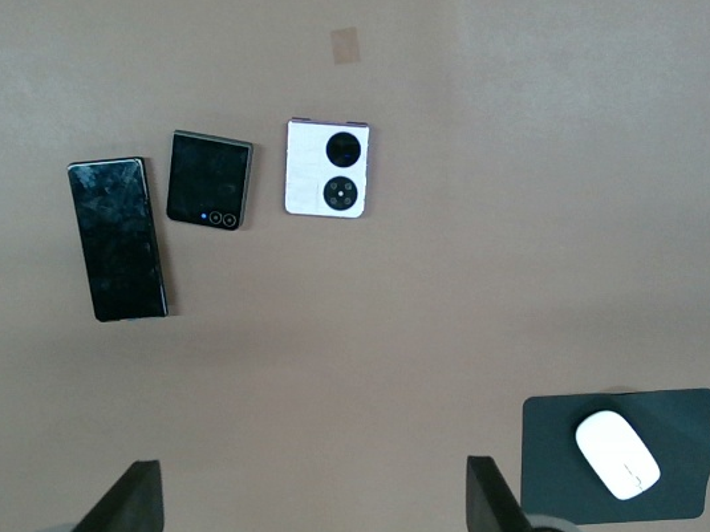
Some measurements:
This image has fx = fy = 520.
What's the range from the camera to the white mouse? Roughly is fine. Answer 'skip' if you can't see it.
53 cm
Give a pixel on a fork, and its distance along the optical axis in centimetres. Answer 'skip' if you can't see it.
skip
